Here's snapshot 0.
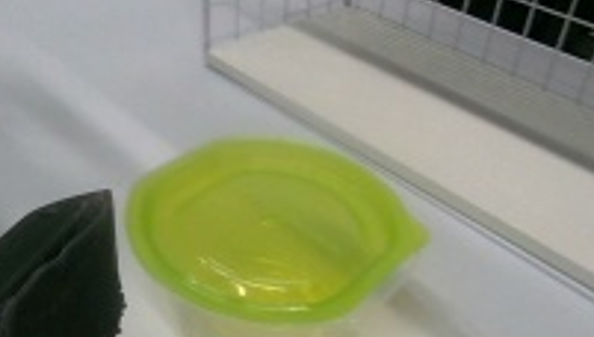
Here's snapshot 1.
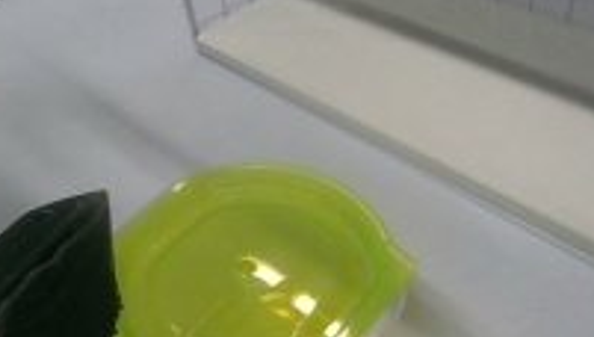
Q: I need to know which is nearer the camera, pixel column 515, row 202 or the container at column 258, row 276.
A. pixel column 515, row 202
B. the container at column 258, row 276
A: B.
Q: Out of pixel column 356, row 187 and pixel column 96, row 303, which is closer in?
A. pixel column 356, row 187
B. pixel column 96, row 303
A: B.
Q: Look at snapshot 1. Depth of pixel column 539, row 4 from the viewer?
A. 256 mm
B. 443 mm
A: B.
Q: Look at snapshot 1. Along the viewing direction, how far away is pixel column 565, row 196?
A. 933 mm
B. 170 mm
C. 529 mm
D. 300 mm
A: D.
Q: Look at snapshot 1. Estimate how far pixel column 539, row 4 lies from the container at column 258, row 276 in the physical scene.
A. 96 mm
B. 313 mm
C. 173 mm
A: B.
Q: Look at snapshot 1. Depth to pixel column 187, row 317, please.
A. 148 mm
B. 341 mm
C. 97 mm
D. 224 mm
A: D.
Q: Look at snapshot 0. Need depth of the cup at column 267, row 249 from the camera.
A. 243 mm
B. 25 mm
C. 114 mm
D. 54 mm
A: A.
